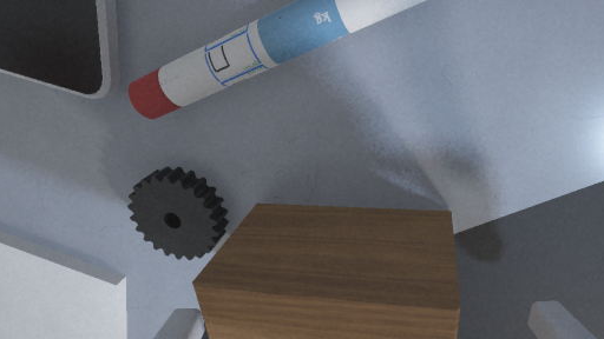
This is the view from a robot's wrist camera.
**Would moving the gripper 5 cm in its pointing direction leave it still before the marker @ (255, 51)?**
no

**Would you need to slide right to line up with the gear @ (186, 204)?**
no

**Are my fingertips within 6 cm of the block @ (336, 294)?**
yes

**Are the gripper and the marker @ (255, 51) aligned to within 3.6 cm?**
no

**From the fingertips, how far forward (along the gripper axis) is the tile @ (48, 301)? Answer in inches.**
roughly 2.8 in

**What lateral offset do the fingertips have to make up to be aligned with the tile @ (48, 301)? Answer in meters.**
left by 0.161 m

